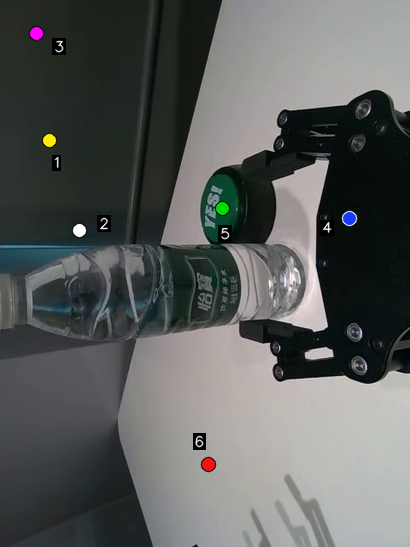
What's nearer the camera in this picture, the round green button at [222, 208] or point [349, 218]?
Point [349, 218], I think.

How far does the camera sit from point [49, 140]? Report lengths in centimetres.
Depth: 69.3 cm.

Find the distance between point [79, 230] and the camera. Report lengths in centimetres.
It's 83.0 cm away.

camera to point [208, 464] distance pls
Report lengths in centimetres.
It's roughly 41.8 cm from the lens.

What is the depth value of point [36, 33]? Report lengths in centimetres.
About 59.0 cm from the camera.

